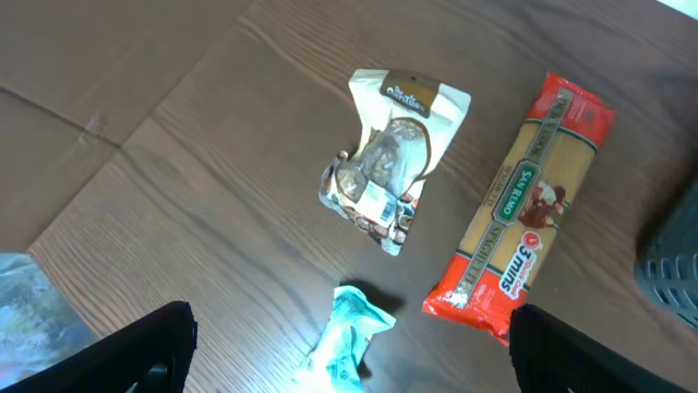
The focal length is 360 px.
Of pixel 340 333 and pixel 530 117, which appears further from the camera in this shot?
pixel 530 117

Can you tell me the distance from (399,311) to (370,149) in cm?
19.5

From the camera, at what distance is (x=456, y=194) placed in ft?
1.436

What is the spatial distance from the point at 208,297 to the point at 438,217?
12.14 inches

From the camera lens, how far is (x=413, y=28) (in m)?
0.496

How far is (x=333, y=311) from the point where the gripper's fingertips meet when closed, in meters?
0.307

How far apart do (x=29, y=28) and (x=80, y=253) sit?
0.285m

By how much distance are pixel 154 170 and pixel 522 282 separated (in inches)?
19.61

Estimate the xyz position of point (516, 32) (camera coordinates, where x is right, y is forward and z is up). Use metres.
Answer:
(0.223, 0.475, 0.223)

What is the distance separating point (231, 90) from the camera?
20.18 inches

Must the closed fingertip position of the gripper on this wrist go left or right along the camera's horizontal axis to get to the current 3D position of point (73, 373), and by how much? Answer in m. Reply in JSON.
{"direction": "left", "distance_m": 0.045}

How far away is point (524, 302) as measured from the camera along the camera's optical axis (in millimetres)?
400

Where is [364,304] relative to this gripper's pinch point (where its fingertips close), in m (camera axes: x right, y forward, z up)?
(0.016, 0.299, -0.085)

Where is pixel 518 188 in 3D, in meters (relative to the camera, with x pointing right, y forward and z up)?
(0.188, 0.399, 0.010)

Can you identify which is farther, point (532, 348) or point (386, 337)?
point (386, 337)

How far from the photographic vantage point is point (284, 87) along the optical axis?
502 millimetres

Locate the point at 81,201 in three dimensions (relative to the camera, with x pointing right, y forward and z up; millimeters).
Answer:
(-392, 508, -6)

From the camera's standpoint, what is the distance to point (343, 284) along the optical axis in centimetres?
43.3

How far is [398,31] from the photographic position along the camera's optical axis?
0.498 metres

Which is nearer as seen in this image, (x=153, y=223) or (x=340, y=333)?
(x=340, y=333)

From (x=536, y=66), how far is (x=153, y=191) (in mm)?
547

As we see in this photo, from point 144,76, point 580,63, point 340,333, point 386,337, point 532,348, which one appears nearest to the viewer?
point 532,348

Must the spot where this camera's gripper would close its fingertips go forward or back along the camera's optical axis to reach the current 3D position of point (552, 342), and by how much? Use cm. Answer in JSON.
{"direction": "back", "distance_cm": 1.9}

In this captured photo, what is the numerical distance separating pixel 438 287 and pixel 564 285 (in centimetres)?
14.4

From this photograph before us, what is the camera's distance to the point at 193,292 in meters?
0.457

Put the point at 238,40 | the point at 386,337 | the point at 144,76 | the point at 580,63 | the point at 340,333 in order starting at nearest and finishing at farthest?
the point at 340,333, the point at 386,337, the point at 580,63, the point at 144,76, the point at 238,40

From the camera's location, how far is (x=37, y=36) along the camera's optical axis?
1.281 ft
